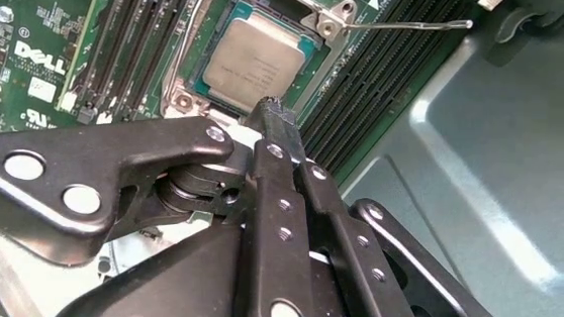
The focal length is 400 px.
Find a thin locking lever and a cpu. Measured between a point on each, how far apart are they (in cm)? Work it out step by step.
Thin locking lever: pixel (411, 26), depth ~ 20.1 cm
Cpu: pixel (254, 63), depth ~ 20.4 cm
Gap across the image ~ 8.1 cm
Depth gap = 20.4 - 20.1 = 0.3 cm
Straight-line distance = sqrt(gap across the image**2 + depth gap**2) = sqrt(8.1**2 + 0.3**2) = 8.1 cm
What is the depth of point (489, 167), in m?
0.17
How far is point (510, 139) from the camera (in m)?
0.17
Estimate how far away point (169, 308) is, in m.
0.06
